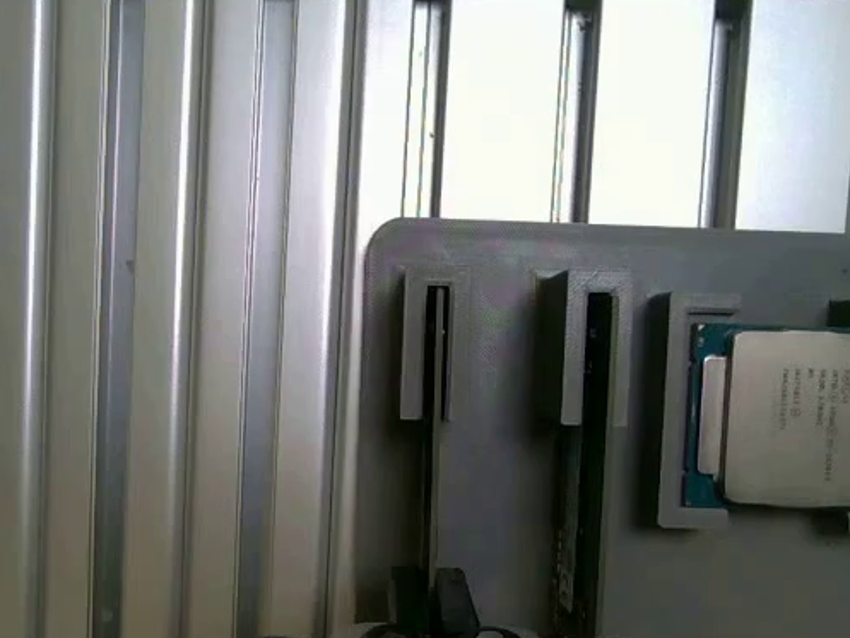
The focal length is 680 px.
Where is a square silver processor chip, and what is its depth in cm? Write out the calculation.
Pixel: (808, 389)
Opposite edges: (797, 507), (810, 332)
Apparent span = √((810 − 797)² + (507 − 332)²) = 175 px
Physical span ≈ 4.2 cm
Depth = focal length × physical span / apparent span = 680 × 4.2 / 175 = 16.3 cm
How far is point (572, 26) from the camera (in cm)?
18.0
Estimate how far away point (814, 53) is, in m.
0.18
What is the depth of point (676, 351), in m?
0.16
